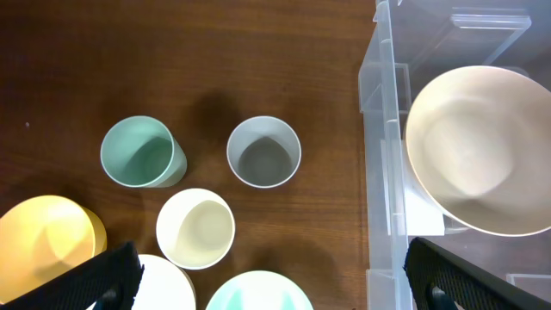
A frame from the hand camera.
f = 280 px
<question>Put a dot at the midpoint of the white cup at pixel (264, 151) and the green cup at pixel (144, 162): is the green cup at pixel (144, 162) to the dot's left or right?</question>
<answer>left</answer>
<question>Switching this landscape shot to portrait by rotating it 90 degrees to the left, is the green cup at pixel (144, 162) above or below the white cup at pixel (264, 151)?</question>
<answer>below</answer>
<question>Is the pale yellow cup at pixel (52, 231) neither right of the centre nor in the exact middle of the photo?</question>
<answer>yes</answer>
